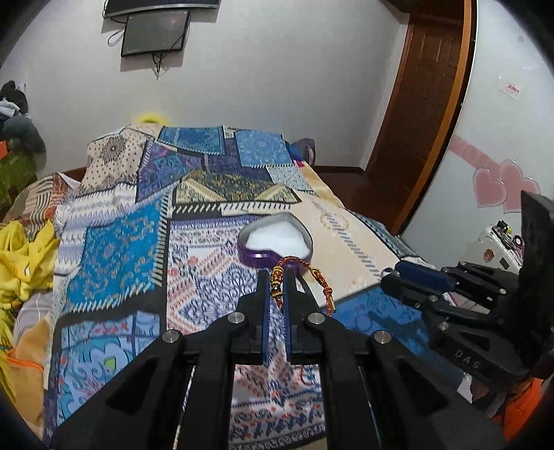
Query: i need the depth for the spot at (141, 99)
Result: Roughly 98 cm.
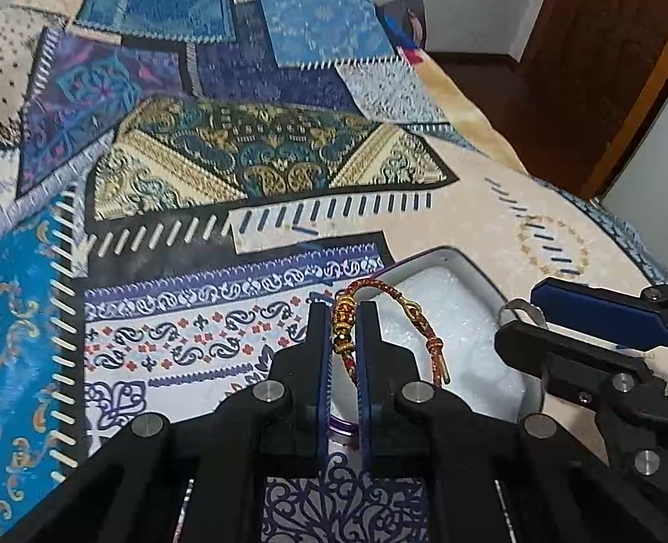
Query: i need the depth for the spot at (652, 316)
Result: Roughly 10 cm.
